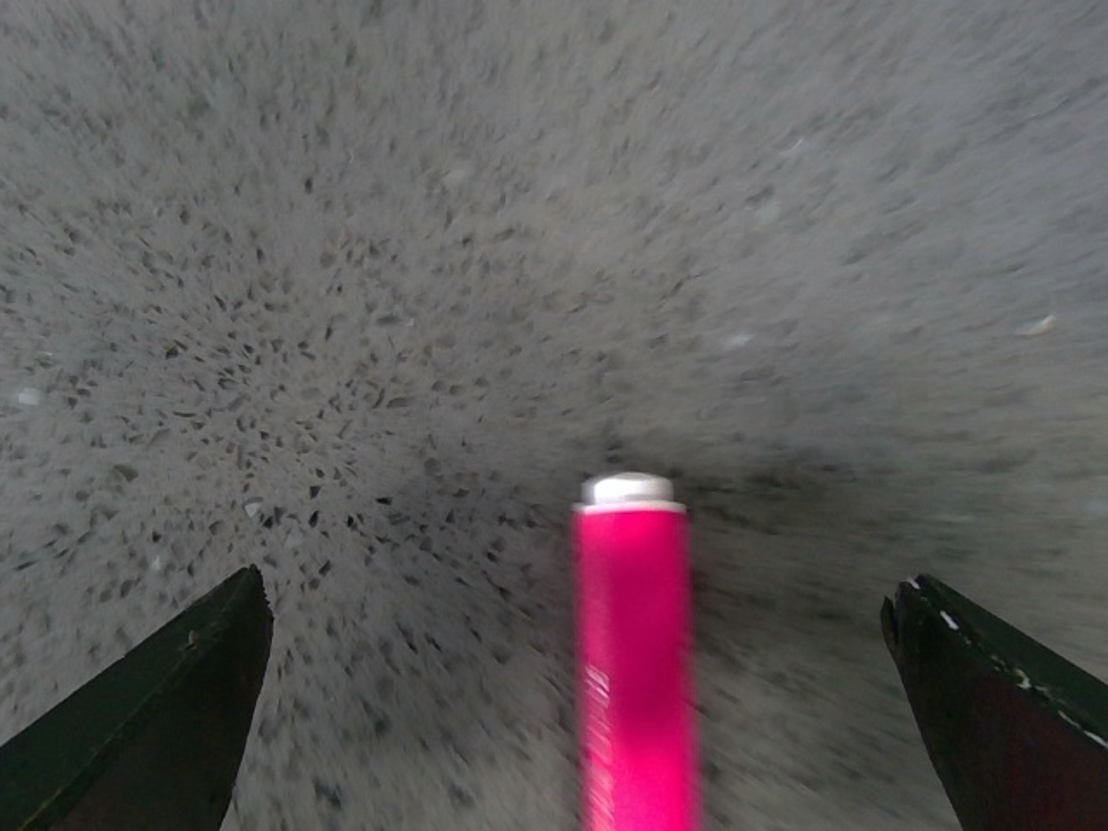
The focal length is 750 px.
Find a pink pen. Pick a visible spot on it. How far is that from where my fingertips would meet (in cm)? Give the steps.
Where the fingertips would meet: at (566, 597), depth ≈ 10.0 cm
Pink pen: at (634, 601), depth ≈ 11.0 cm
Forward = object depth - fingertip depth = 11.0 - 10.0 = 1.0 cm
Right of the fingertips ≈ 1.1 cm
Down from the fingertips ≈ 0.3 cm
Straight-line distance = √(forward² + right² + down²) = √(1.0² + 1.1² + 0.3²) = 1.5 cm
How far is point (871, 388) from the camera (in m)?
0.136
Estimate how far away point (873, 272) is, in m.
0.140
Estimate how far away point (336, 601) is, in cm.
13.4
